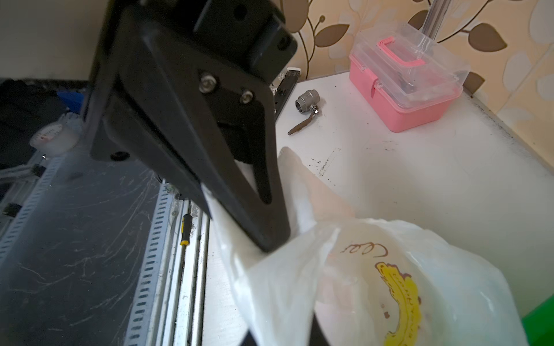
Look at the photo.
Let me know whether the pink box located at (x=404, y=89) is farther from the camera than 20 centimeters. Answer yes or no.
yes
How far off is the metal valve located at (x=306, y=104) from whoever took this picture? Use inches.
Somewhere near 20.9 inches.
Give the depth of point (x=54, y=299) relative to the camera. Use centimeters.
The depth is 37.3 centimeters.
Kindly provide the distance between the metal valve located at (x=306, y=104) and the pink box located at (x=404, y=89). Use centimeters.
My estimate is 22.8 centimeters.
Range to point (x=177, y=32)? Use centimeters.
About 7.6 centimeters from the camera.
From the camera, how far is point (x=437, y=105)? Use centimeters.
Depth: 43.9 centimeters.
